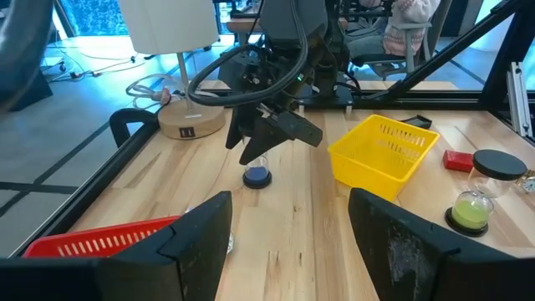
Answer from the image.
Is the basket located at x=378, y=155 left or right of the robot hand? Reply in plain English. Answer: Right, as far as I can tell.
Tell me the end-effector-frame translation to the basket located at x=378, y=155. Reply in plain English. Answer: It's 7.1 inches right, 4.3 inches down and 13.8 inches forward in the gripper's frame.
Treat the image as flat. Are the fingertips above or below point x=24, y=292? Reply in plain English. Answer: In the image, the fingertips are above point x=24, y=292.
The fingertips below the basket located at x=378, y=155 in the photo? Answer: Yes.
